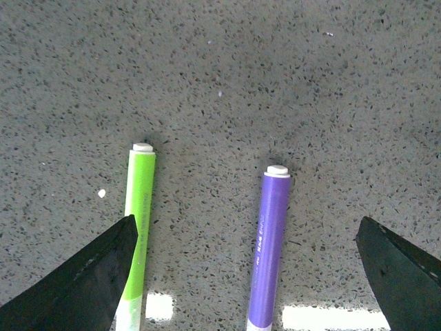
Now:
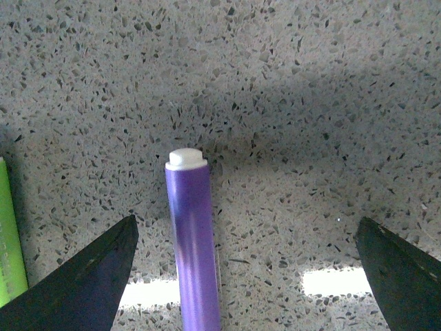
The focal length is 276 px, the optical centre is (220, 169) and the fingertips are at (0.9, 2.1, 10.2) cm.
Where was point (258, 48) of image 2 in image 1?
[330, 114]
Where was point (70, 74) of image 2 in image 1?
[211, 108]
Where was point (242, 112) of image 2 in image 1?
[314, 149]
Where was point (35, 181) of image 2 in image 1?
[169, 170]
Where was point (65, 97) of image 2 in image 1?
[204, 121]
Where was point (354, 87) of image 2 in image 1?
[382, 145]
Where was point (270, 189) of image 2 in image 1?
[322, 198]
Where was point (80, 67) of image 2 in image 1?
[219, 105]
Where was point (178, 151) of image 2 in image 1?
[273, 165]
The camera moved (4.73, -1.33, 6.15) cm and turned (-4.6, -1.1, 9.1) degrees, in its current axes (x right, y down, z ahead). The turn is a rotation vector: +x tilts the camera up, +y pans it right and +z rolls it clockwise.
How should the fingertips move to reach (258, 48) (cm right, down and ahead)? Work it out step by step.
Match in image 1: (330, 114)
Lens distortion: small
With the camera's turn undone = (330, 114) rotated by (4.6, 1.1, -9.1) degrees = (326, 72)
Disparity in x = 326 - 258 = 68 px
Pixels from centre = 326 - 220 = 106 px
Depth = (focal length × move right - pixels from centre × move ahead) / disparity = (276 × 4.73 - 106 × 6.15) / 68 = (1305.48 - 651.9) / 68 = 653.58 / 68 = 9.6 cm
Right of the camera = (x - centre x) × depth / focal length = (258 - 220) × 9.6 / 276 = 1.3 cm
Down from the camera = (y - centre y) × depth / focal length = (48 - 169) × 9.6 / 276 = -4.2 cm
From the fingertips = (right, down, depth) - fingertips = (1.3, -4.2, 9.6) - (0.9, 2.1, 10.2) = (0.4, -6.3, -0.6) cm
Between the fingers? no
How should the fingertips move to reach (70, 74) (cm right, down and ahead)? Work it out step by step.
Match in image 1: (211, 108)
Lens distortion: small
With the camera's turn undone = (211, 108) rotated by (4.6, 1.1, -9.1) degrees = (205, 86)
Disparity in x = 205 - 70 = 135 px
Pixels from centre = 205 - 220 = -15 px
Depth = (focal length × move right - pixels from centre × move ahead) / disparity = (276 × 4.73 - (-15) × 6.15) / 135 = (1305.48 - (-92.25)) / 135 = 1397.73 / 135 = 10.4 cm
Right of the camera = (x - centre x) × depth / focal length = (70 - 220) × 10.4 / 276 = -5.7 cm
Down from the camera = (y - centre y) × depth / focal length = (74 - 169) × 10.4 / 276 = -3.6 cm
From the fingertips = (right, down, depth) - fingertips = (-5.7, -3.6, 10.4) - (0.9, 2.1, 10.2) = (-6.6, -5.7, 0.2) cm
Between the fingers? no
